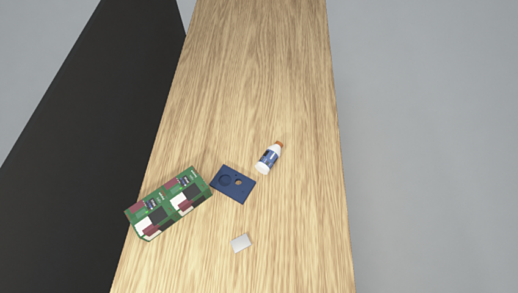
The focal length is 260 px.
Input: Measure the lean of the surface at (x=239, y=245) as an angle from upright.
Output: Roughly 90°.
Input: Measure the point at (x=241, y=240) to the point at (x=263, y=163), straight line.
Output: Roughly 0.247 meters.
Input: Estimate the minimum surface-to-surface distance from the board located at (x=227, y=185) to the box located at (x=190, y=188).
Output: Roughly 0.009 meters.
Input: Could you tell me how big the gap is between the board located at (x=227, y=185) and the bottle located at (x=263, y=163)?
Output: Roughly 0.041 meters.
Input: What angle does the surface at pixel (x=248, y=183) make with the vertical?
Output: Roughly 90°.
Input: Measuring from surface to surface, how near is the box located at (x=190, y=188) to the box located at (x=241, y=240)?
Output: Roughly 0.152 meters.
